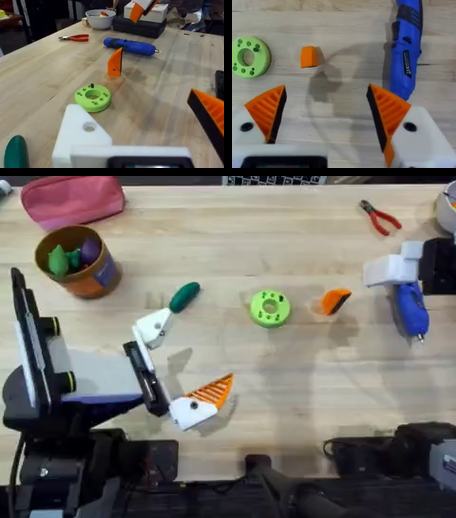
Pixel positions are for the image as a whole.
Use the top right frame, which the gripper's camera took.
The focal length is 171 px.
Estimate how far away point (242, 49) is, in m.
0.358
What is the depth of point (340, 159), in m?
0.384
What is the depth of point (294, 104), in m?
0.380
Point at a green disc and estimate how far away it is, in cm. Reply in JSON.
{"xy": [248, 57], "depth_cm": 37.6}
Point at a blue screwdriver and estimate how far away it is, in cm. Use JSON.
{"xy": [406, 46], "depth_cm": 30.9}
